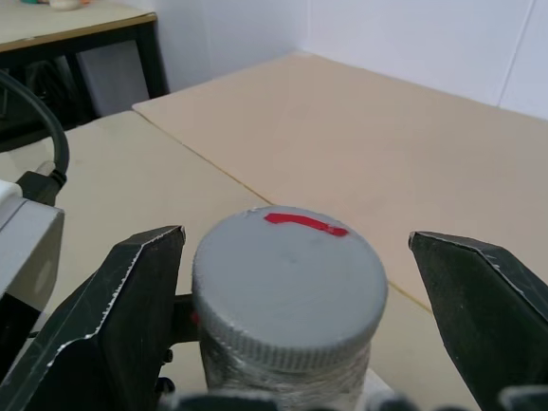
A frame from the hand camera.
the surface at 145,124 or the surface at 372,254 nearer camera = the surface at 372,254
